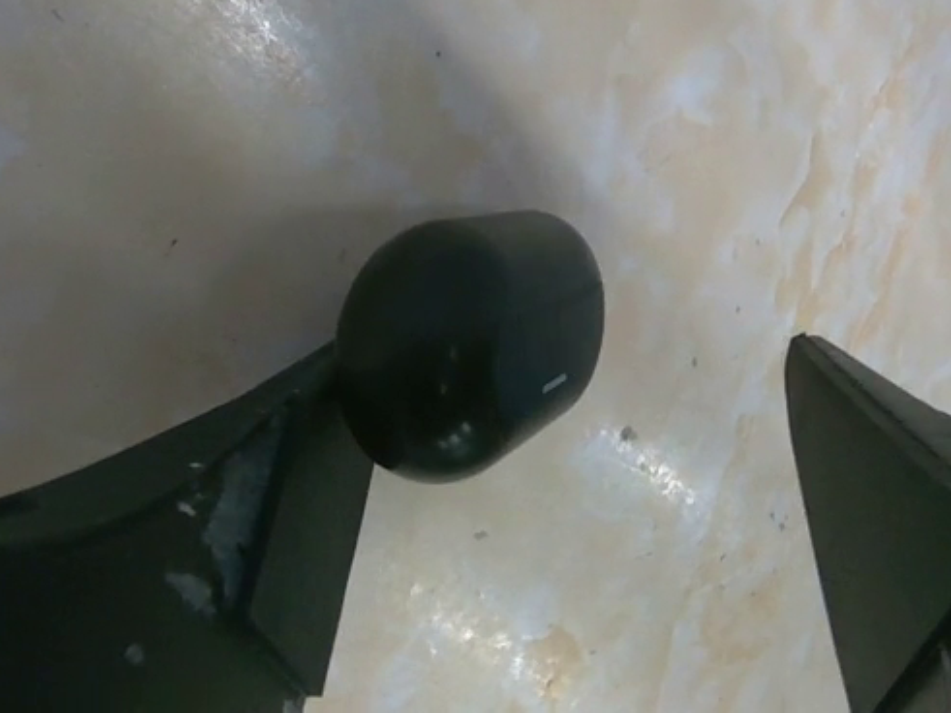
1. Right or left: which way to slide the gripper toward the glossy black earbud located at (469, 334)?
It's left for the glossy black earbud located at (469, 334).
